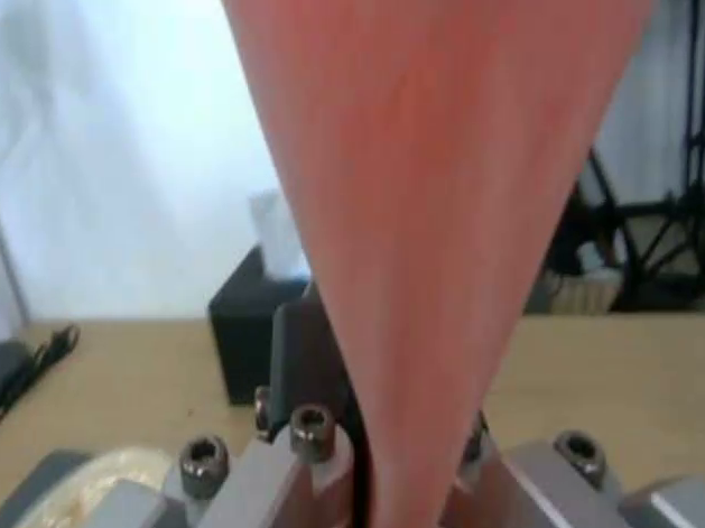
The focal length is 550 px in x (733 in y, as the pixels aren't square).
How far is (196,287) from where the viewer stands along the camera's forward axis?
2.398ft

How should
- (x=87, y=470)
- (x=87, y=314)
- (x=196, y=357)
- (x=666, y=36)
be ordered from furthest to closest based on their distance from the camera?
(x=666, y=36) > (x=87, y=314) > (x=196, y=357) > (x=87, y=470)

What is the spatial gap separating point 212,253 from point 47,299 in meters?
0.34

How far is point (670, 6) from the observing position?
2.27 m

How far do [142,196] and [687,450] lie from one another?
63.6 cm

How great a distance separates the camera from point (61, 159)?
0.74 meters

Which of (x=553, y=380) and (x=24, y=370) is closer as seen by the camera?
(x=553, y=380)

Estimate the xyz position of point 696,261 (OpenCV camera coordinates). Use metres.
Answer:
(1.110, -0.003, 1.851)

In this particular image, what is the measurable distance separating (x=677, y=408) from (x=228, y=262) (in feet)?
1.65

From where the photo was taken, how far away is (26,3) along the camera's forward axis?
0.68m

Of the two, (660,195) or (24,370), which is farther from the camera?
(660,195)

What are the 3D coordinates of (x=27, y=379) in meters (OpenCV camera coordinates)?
(-0.437, 0.116, 0.678)

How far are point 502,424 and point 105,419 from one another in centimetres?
43.1

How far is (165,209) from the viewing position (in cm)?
70.8

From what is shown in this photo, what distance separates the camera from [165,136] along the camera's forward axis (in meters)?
0.67

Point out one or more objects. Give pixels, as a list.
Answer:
- cup [424, 172]

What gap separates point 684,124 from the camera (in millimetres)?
2364

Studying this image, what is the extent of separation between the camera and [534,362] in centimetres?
53.6
